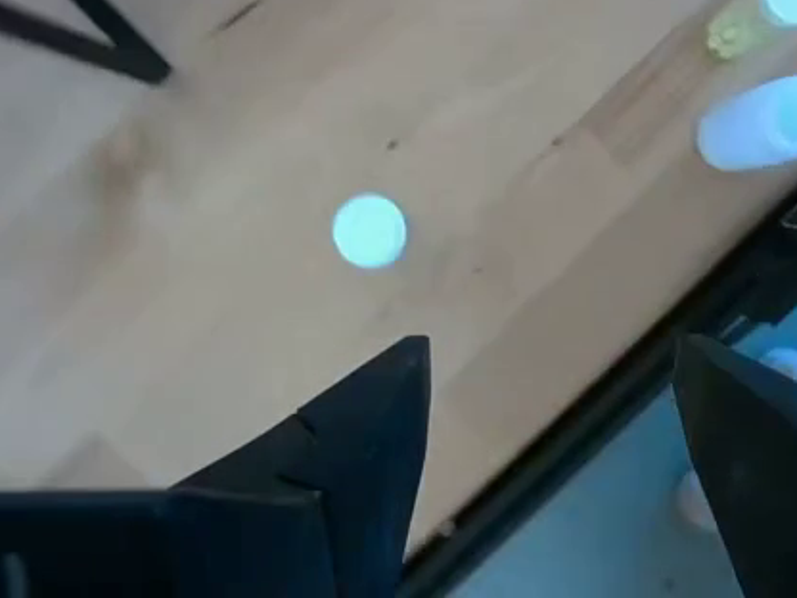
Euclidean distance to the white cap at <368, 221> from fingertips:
13.2 cm.
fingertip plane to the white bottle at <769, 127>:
14.4 cm.
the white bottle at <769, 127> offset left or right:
9.5 cm to the right.
